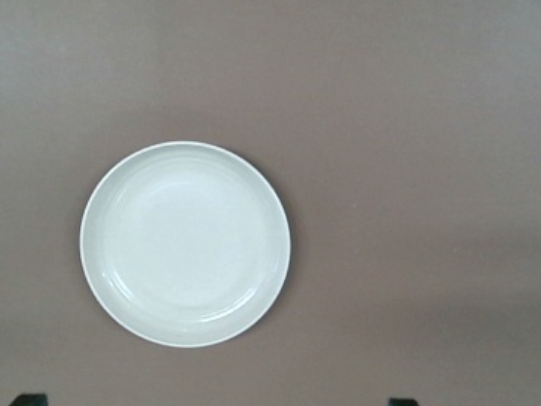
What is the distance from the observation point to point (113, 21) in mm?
532

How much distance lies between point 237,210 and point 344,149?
0.117 m

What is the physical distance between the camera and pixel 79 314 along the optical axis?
0.576 m

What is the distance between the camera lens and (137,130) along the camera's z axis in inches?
21.56

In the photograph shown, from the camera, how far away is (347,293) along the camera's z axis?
0.570 meters

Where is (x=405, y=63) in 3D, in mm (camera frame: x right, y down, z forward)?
(125, -130, 537)

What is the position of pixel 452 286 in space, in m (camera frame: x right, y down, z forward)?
(0.179, 0.082, 0.568)

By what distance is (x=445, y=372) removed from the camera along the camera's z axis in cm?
58.1

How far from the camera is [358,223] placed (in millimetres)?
559

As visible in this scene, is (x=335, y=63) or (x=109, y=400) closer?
(x=335, y=63)

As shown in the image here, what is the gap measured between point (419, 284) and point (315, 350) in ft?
0.401

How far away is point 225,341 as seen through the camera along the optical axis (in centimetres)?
57.9

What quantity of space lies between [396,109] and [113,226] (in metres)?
0.291

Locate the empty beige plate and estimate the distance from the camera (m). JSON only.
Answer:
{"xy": [185, 246], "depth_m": 0.559}

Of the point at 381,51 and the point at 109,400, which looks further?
the point at 109,400

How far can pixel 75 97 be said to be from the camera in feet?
1.782

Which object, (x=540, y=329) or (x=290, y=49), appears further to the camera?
(x=540, y=329)

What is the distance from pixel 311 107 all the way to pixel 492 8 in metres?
0.189
